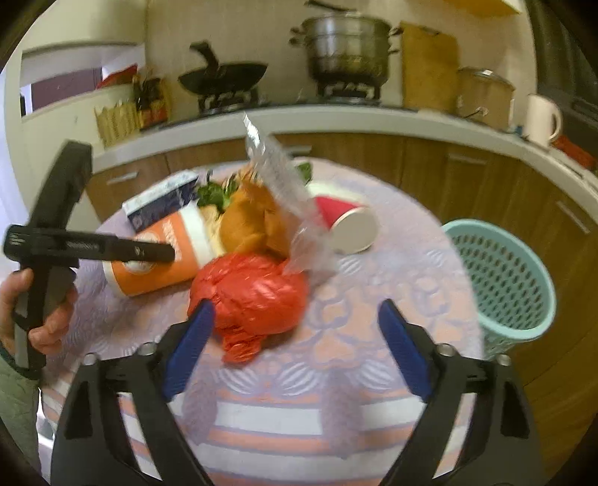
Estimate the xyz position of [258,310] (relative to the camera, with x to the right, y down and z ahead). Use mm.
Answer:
(-27, 45, 149)

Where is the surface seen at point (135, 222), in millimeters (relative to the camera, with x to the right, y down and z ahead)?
(-239, -30, 275)

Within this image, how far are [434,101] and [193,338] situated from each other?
4.005 ft

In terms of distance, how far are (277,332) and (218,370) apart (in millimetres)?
56

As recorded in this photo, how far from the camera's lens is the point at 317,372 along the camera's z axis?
14.6 cm

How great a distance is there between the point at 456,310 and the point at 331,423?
148 mm

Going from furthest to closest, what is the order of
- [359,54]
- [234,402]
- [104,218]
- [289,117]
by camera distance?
[104,218] > [359,54] > [289,117] > [234,402]

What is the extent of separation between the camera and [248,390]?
0.136 metres

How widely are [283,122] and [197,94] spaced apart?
415mm

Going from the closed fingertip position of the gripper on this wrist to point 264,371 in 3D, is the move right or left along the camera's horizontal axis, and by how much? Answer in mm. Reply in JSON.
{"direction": "left", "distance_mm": 26}

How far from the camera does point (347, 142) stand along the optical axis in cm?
48.0

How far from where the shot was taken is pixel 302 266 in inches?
6.84

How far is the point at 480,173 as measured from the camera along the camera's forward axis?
492mm

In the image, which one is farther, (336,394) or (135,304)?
(135,304)

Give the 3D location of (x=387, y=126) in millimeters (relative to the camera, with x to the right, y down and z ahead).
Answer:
(199, -263, 441)

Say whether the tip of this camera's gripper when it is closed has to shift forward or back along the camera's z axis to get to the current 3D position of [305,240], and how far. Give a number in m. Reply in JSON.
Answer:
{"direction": "forward", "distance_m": 0.044}

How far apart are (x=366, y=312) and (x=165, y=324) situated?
18.0 centimetres

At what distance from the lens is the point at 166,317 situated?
182 mm

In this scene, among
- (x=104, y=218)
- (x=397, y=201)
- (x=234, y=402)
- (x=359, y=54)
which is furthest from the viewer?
(x=104, y=218)

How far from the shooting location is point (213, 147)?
48.6 cm

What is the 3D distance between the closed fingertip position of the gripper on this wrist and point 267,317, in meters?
0.034

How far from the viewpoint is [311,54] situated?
55.0 centimetres

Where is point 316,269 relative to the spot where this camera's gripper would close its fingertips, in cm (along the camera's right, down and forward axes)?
(1.4, -1.4, 6.3)

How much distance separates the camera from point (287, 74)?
82.1 centimetres

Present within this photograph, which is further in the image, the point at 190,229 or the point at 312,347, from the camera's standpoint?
the point at 190,229

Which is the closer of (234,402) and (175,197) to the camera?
(234,402)

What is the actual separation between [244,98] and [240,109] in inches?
8.55
